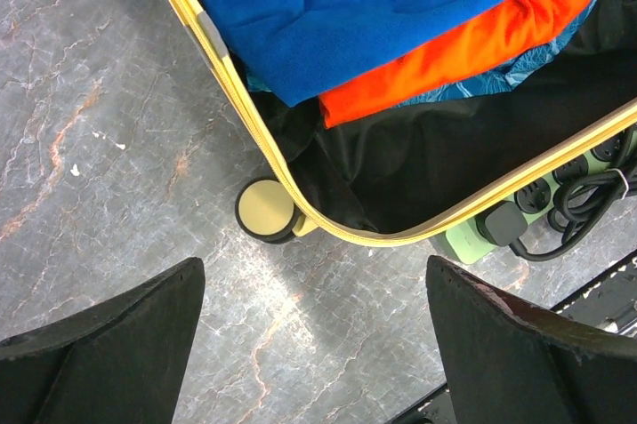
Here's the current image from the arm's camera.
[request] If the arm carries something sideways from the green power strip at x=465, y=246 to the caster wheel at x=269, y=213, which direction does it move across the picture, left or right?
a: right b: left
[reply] b
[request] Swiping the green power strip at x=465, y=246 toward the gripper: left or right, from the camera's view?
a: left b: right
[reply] a
